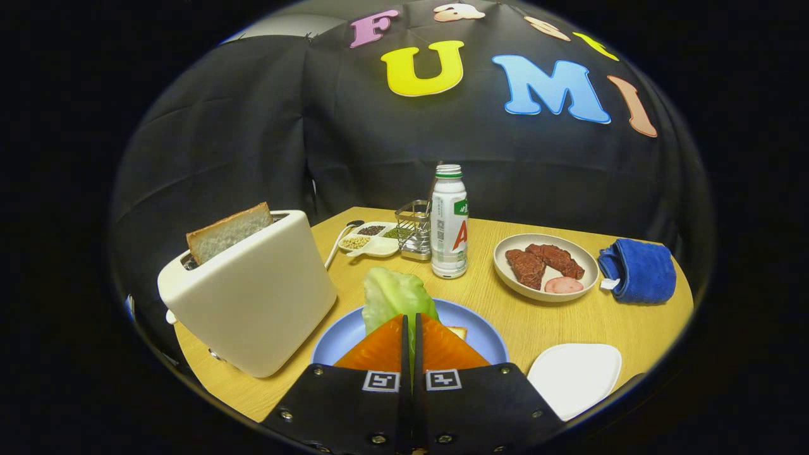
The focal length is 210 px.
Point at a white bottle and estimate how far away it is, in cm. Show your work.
Location: (450, 222)
Edge pixels: (430, 221), (466, 221)
Size in pixels = 466 - 430 = 36 px
Actual size ≈ 5.7 cm
Distance from the camera = focal length · actual size / size in pixels = 210 · 5.7 / 36 = 33.2 cm
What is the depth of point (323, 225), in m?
0.646
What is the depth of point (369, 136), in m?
0.675
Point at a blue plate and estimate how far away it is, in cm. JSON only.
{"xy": [484, 335], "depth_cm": 20.5}
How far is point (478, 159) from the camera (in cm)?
57.4
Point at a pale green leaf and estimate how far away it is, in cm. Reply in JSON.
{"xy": [396, 294], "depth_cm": 15.6}
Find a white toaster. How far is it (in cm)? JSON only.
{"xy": [253, 296], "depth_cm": 15.1}
